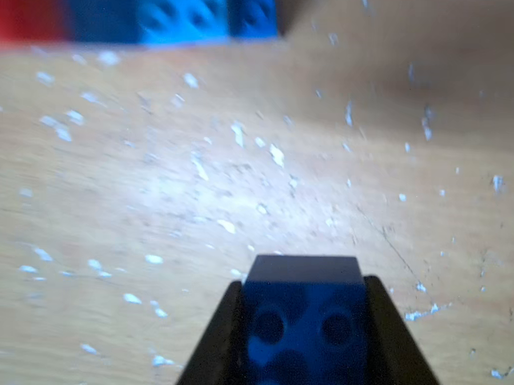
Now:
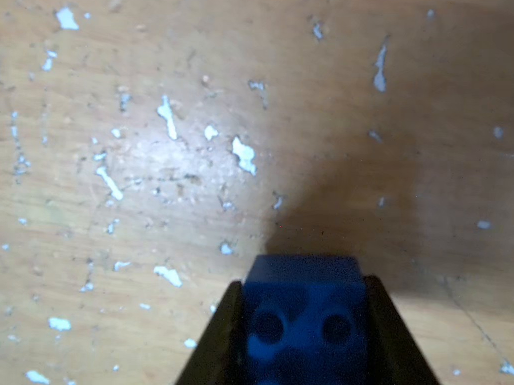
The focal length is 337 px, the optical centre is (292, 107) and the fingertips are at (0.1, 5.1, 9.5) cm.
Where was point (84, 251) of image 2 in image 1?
[178, 210]
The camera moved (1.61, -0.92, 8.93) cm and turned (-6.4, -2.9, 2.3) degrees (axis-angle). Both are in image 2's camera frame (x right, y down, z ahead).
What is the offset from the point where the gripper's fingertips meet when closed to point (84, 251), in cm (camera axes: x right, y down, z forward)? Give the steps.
In image 1: (178, 210)
Lens distortion: small
With the camera's turn undone = (178, 210) rotated by (6.4, 2.9, -2.3) degrees = (203, 173)
Shift in x = 203 - 84 = 119 px
Pixels from centre = 203 - 292 = -89 px
Depth = (focal length * move right - pixels from centre * move ahead) / shift = (337 * 1.61 - (-89) * 8.93) / 119 = (542.57 - (-794.77)) / 119 = 1337.34 / 119 = 11.2 cm
Right of the camera: about -6.9 cm
Down from the camera: about 4.5 cm
Offset = (right, down, depth) - fingertips = (-6.9, 4.5, 11.2) - (0.1, 5.1, 9.5) = (-7.0, -0.6, 1.7) cm
Would the fingertips close on that exact spot? no
